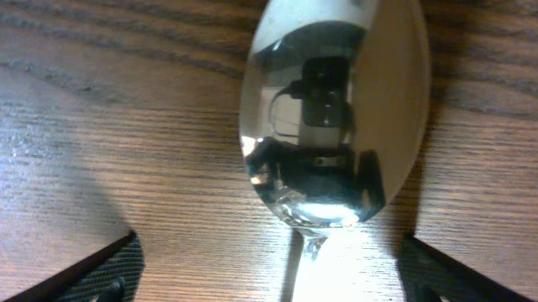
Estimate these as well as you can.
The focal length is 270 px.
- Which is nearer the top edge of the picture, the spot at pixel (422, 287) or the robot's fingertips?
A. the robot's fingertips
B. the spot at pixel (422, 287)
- A
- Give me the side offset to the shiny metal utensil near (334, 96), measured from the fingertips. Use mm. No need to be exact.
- 15 millimeters to the right
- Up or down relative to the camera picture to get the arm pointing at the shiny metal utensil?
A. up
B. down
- A
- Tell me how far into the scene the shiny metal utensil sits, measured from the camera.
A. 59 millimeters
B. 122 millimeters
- A
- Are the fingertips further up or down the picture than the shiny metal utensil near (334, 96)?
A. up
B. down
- B
